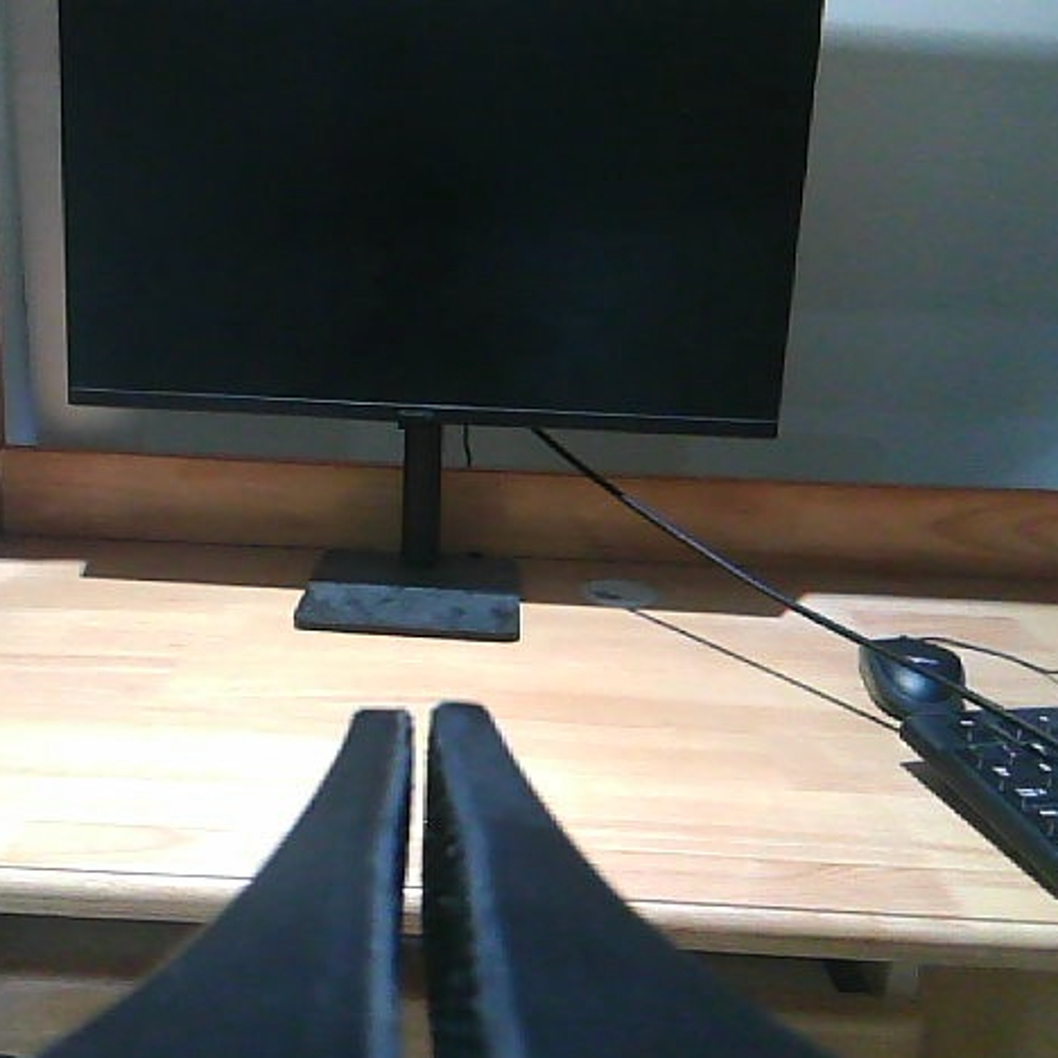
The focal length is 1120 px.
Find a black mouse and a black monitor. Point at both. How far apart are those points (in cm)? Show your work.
Black mouse: at (912, 681), depth: about 71.5 cm
Black monitor: at (435, 204), depth: about 79.3 cm
Difference across the image: about 44.2 cm
Depth difference = 79.3 - 71.5 = 7.8 cm
Straight-line distance = sqrt(difference across the image^2 + depth difference^2) = sqrt(44.2^2 + 7.8^2) = 44.9 cm
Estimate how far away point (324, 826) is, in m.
0.08
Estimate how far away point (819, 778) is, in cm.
63.3
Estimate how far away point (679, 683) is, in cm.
76.2
